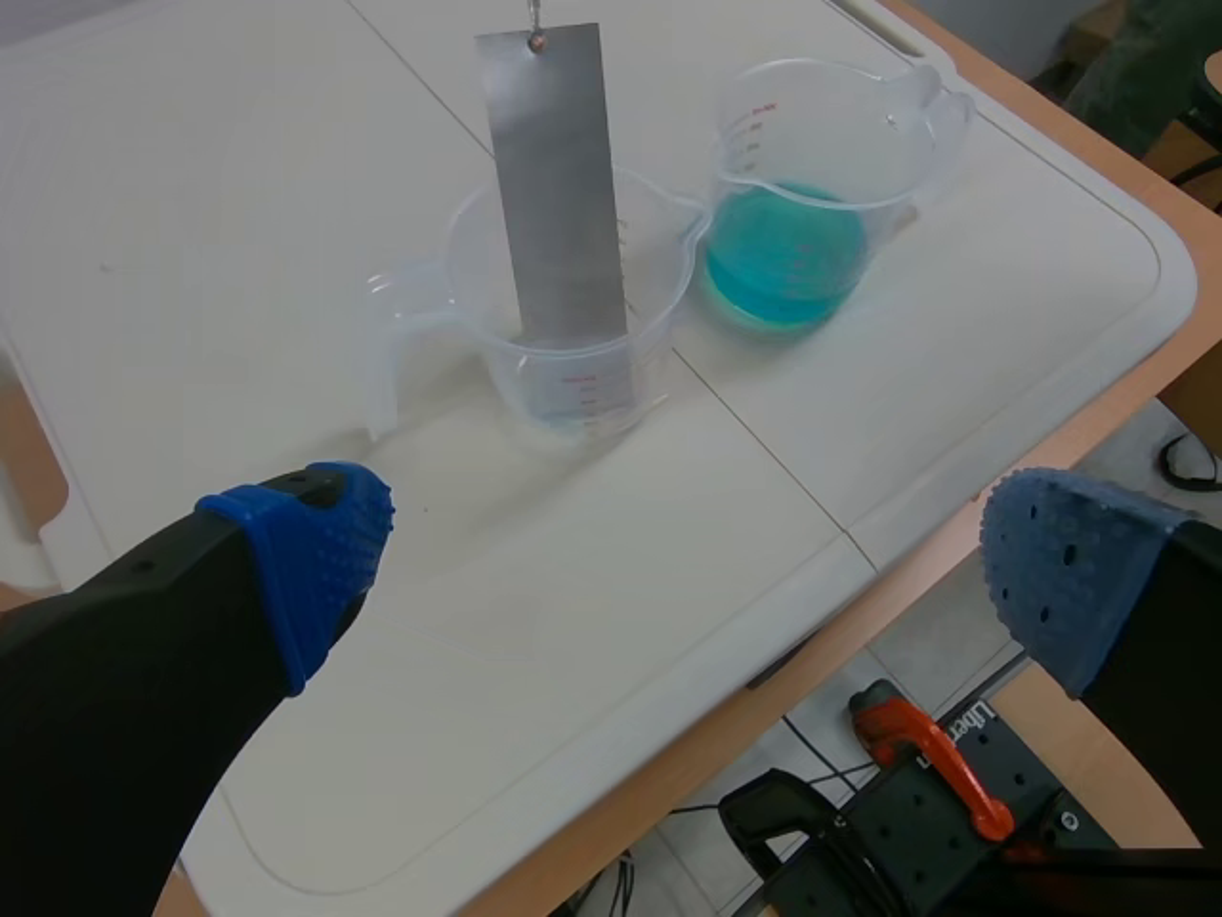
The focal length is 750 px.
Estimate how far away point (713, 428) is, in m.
0.340
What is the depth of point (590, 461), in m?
0.330
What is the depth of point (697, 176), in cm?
41.1
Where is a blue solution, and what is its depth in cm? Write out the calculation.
Pixel: (787, 258)
Edge pixels: (710, 244), (856, 282)
Apparent size = √((856 − 710)² + (282 − 244)²) = 151 px
Real size ≈ 7.1 cm
Depth = focal length × real size ÷ apparent size = 750 × 7.1 ÷ 151 = 35.3 cm
